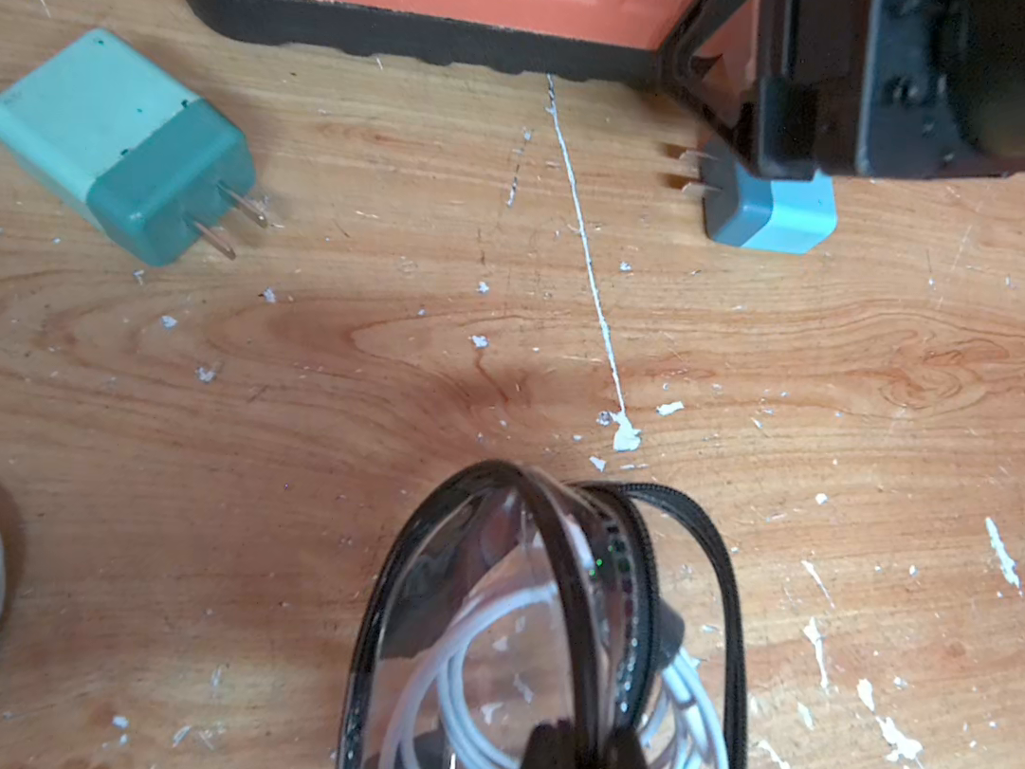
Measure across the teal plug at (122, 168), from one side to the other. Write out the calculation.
Real span ≈ 4.2 cm
Edges: (82, 216), (188, 90)
Span in the image = √((188 − 82)² + (216 − 90)²) = 165 px
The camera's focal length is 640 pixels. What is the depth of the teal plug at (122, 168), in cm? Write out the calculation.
Depth = focal length × real span / span in the image = 640 × 4.2 / 165 = 16.3 cm
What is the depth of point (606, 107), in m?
0.255
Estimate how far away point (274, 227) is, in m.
0.200
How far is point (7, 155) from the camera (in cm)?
17.9
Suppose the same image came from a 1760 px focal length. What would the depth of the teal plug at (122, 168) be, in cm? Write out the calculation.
Depth = focal length × real span / span in the image = 1760 × 4.2 / 165 = 44.8 cm
